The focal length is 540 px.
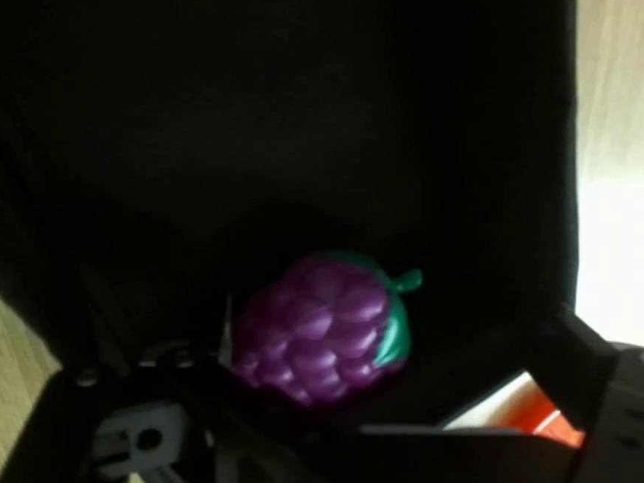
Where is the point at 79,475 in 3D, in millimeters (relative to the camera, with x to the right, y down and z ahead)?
(-37, 36, 81)

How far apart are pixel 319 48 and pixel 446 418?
0.412ft

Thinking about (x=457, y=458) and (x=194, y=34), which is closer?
(x=457, y=458)

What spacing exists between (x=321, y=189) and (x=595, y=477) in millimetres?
132

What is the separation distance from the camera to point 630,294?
0.313 meters

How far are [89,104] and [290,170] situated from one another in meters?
0.067

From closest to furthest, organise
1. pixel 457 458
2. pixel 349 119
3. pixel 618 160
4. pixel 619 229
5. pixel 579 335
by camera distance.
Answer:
1. pixel 457 458
2. pixel 579 335
3. pixel 349 119
4. pixel 618 160
5. pixel 619 229

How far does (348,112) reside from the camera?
187mm

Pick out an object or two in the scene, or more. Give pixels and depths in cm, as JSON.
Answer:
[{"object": "purple toy fruit", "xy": [314, 330], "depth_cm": 17.0}]

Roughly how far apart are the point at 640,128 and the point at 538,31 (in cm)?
13.4

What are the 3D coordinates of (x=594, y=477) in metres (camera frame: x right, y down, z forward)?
(0.037, 0.032, 0.078)

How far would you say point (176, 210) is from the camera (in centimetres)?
17.2

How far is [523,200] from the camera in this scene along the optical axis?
18.8 cm

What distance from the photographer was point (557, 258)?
189 mm

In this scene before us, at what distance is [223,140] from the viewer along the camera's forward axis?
170 millimetres

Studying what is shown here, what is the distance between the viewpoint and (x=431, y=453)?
91 millimetres

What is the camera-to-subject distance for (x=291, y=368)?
0.553ft

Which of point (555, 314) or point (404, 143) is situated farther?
point (404, 143)
